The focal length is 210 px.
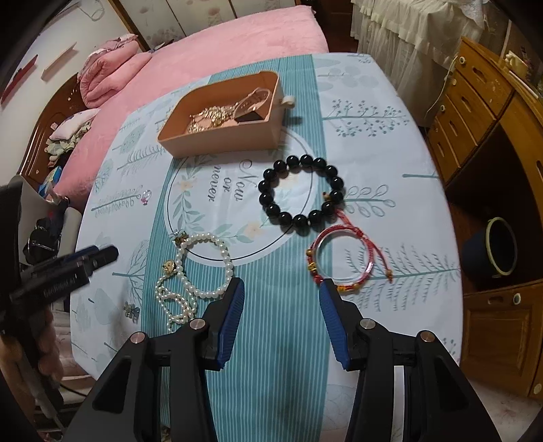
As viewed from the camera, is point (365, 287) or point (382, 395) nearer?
point (382, 395)

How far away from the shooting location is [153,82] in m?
0.764

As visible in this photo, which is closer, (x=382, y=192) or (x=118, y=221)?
(x=382, y=192)

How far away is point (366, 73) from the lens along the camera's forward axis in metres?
0.275

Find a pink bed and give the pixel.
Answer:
[210, 51]

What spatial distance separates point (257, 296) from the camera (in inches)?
7.73

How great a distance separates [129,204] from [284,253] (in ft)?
0.907

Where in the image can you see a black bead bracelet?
(300, 194)

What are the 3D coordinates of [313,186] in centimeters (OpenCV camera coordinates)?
(3.5, -5.2, 22.2)

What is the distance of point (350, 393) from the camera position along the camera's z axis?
0.484 feet

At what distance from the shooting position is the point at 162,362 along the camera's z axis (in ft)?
0.205

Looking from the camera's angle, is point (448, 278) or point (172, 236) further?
point (172, 236)

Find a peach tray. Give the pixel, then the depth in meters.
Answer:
(217, 143), 0.245 meters

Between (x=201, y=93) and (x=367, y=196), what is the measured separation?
317 mm

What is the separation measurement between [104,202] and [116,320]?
0.239 meters

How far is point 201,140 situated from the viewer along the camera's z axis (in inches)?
9.44

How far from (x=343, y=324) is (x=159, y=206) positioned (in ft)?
0.916

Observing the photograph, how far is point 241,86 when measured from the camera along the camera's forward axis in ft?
0.890

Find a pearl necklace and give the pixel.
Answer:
(204, 269)

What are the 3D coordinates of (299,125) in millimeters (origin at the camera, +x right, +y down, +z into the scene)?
(25, -146, 254)

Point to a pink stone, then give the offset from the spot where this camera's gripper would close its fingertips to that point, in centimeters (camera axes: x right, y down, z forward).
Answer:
(146,196), offset (-21.1, -9.5, 14.4)

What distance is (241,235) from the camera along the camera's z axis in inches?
8.65

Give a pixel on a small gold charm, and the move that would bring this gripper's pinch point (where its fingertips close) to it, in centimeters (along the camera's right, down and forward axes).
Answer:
[131,310], offset (-20.5, 6.8, 8.9)
